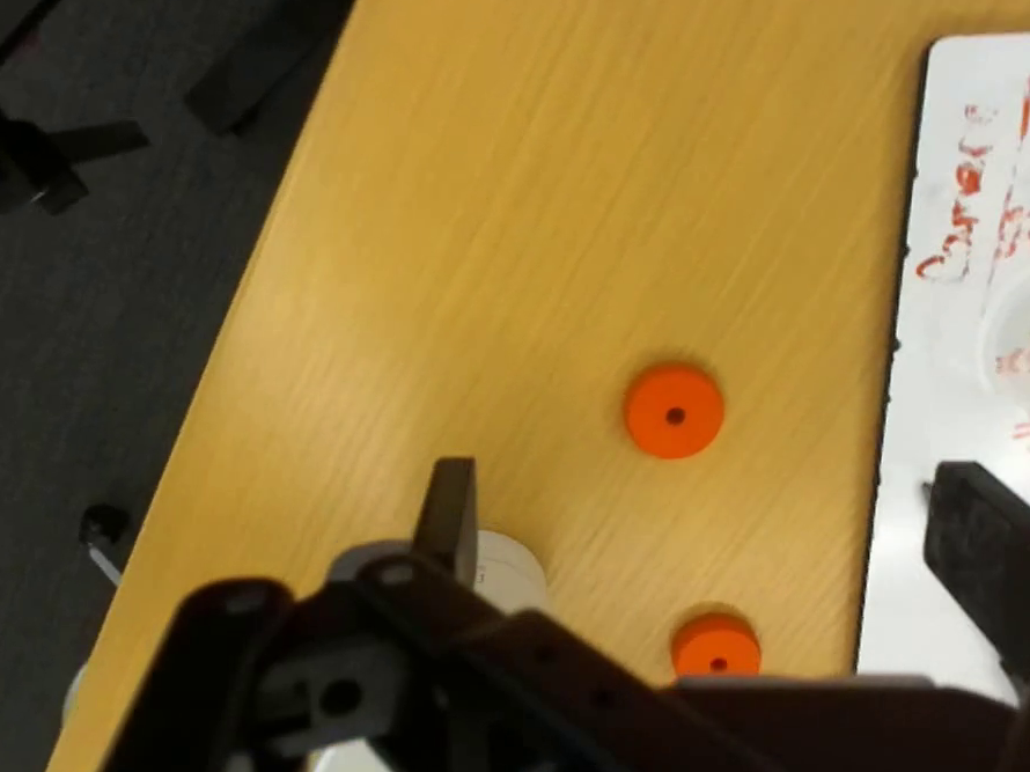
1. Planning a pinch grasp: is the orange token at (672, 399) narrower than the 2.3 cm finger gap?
No.
